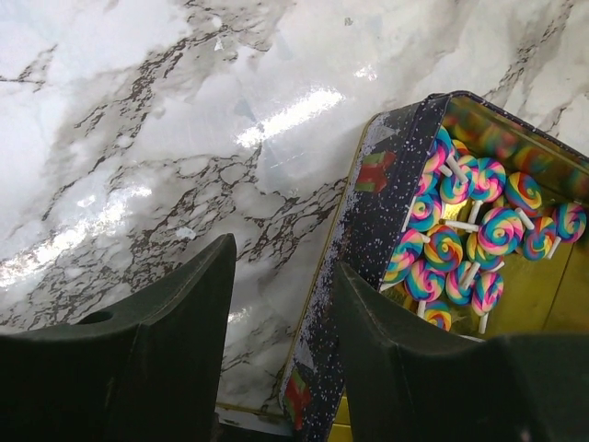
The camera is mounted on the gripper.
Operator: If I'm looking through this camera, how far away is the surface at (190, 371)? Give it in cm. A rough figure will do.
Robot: 9
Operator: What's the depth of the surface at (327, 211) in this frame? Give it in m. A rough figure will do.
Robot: 0.19
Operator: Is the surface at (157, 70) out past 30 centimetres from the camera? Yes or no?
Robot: No
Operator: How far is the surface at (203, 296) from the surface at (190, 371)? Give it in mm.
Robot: 22
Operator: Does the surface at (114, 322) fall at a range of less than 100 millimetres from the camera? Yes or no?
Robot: Yes
